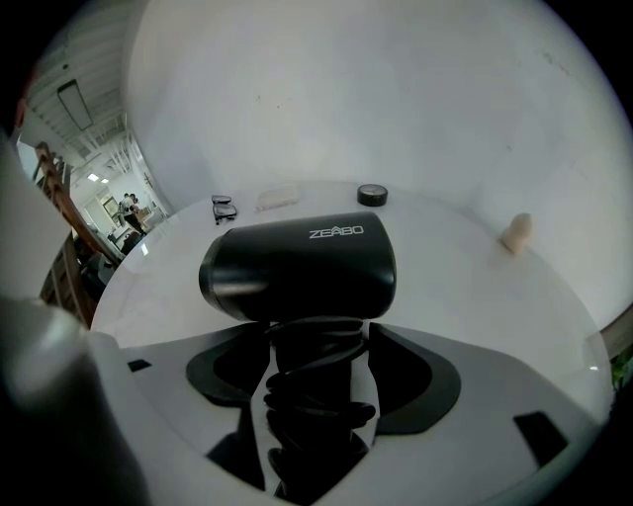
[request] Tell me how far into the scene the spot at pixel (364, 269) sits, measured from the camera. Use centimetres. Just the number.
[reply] 7.9
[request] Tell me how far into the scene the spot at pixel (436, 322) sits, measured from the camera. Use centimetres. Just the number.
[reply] 10.4
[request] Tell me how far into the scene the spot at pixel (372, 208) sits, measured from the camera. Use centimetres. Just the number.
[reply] 22.7
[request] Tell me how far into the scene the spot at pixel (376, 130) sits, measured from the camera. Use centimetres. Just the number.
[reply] 21.6
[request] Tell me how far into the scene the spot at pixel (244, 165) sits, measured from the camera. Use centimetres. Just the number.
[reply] 43.0
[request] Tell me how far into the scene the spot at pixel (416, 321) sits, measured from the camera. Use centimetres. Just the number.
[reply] 10.9
